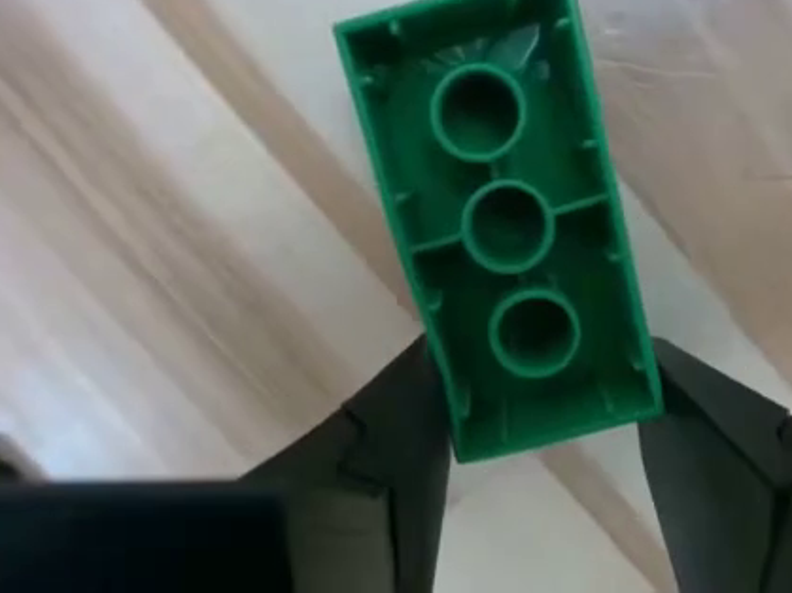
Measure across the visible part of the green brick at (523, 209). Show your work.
Real span ≈ 3.1 cm
Edge pixels: (397, 246), (615, 183)
Span in pixels = √((615 - 397)² + (246 - 183)²) = 227 px
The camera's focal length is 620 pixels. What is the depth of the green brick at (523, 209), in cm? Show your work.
Depth = focal length × real span / span in pixels = 620 × 3.1 / 227 = 8.5 cm
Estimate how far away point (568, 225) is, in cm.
9.2
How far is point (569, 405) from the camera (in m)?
0.093
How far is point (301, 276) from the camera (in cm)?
10.9
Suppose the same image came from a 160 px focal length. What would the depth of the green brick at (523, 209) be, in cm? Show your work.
Depth = focal length × real span / span in pixels = 160 × 3.1 / 227 = 2.2 cm
